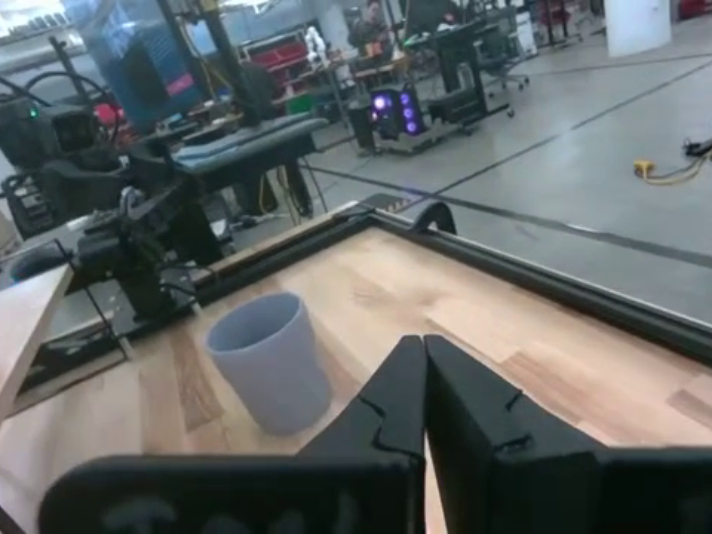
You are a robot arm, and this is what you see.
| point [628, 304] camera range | 40 centimeters. |
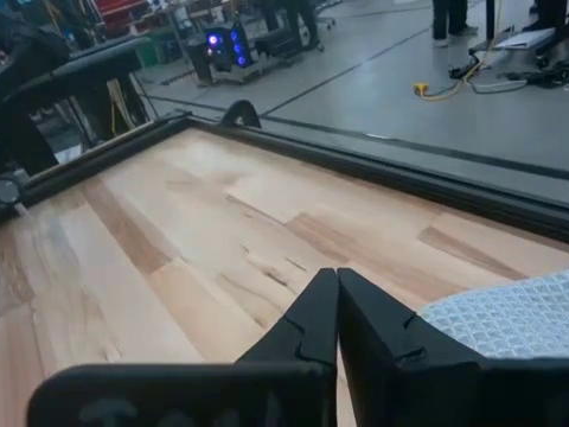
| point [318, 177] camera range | 43 centimeters. |
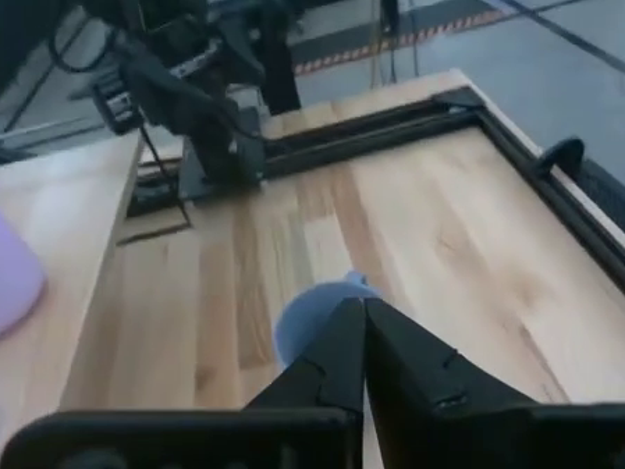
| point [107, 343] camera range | 48 centimeters. |
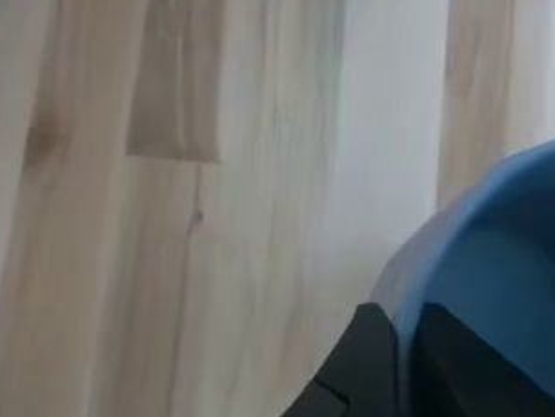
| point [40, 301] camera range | 25 centimeters. |
